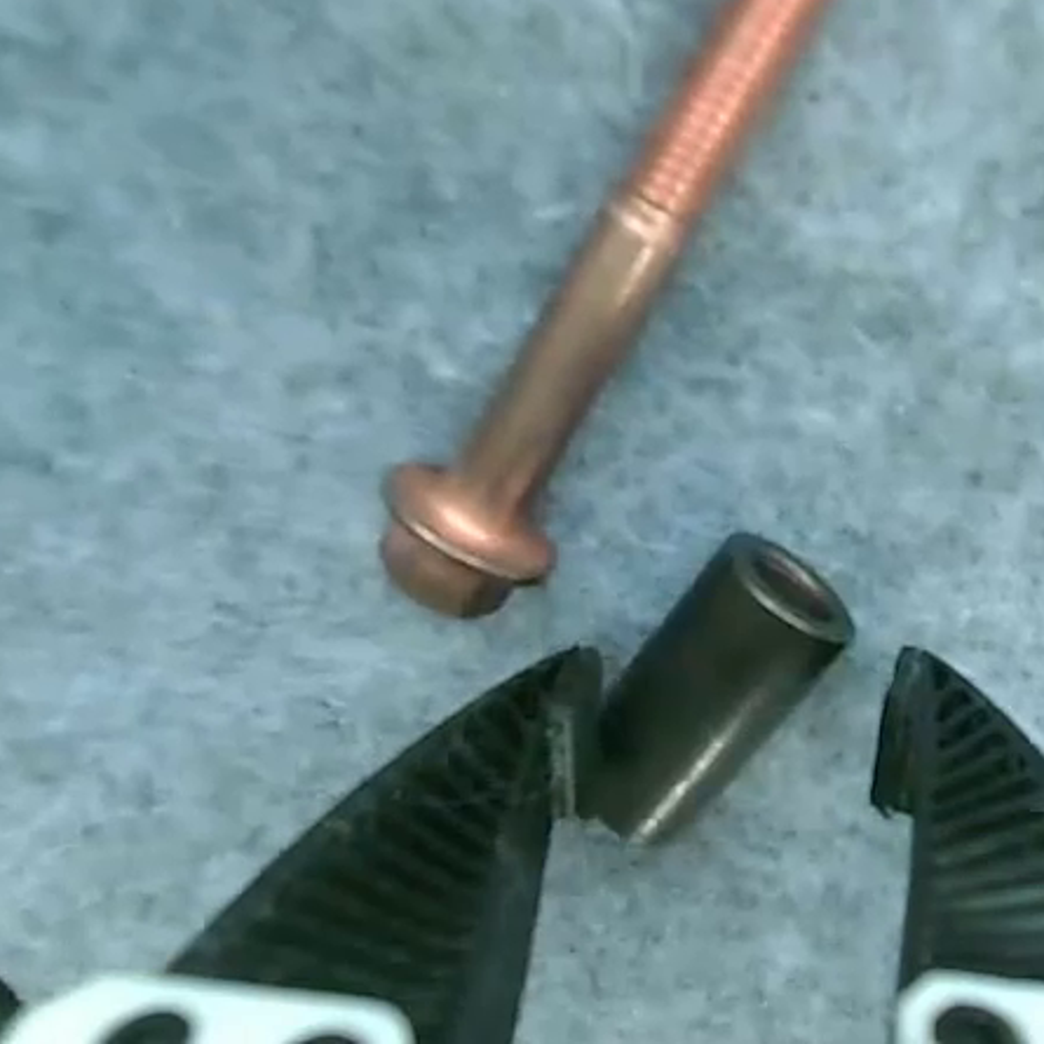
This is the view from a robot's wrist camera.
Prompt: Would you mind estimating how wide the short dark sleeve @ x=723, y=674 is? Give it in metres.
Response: About 0.017 meters.

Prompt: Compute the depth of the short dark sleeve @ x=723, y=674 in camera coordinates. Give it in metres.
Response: About 0.112 meters.

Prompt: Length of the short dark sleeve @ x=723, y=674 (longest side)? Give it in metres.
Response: About 0.037 meters.

